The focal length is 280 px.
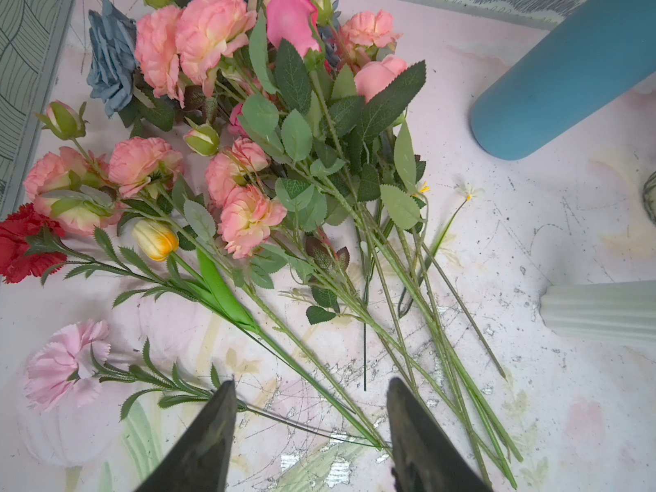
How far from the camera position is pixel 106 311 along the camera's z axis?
26.8 cm

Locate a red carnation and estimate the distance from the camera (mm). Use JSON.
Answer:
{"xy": [15, 243], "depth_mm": 223}

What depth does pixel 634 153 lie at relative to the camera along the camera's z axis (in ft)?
1.433

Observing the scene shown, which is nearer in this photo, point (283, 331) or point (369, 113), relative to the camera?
point (369, 113)

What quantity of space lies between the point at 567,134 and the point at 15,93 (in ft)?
2.409

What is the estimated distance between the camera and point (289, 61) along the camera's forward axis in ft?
0.715

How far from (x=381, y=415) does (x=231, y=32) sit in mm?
365

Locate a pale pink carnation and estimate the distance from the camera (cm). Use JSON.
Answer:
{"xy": [60, 366], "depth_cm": 21.7}

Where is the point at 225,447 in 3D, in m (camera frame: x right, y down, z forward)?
(-0.032, 0.058, 0.084)

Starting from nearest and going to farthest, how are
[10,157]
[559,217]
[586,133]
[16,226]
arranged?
1. [16,226]
2. [10,157]
3. [559,217]
4. [586,133]

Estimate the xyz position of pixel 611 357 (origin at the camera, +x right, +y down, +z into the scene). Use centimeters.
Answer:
(35.3, 13.0, 36.9)

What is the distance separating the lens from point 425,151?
370mm

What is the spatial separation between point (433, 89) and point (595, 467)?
472 millimetres

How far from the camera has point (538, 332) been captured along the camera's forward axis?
1.169 ft

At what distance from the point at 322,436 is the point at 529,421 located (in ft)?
0.791

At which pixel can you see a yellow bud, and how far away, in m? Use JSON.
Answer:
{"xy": [154, 238], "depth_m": 0.259}

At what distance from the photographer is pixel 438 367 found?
0.326m

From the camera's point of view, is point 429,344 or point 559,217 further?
point 559,217

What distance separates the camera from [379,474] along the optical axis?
0.965 ft

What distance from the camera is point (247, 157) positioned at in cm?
25.8
